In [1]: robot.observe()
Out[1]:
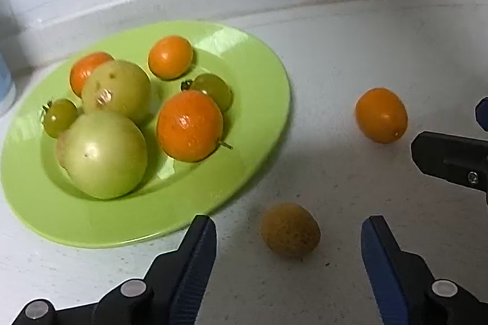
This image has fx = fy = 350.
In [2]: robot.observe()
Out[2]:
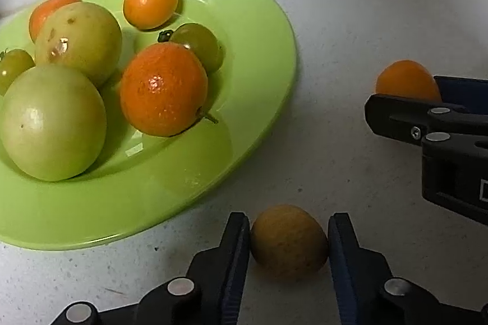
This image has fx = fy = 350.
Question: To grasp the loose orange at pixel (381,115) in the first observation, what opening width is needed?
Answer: approximately 31 mm

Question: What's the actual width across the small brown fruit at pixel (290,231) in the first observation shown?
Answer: approximately 30 mm

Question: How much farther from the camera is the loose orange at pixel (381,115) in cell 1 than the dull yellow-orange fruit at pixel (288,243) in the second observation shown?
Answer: 92 mm

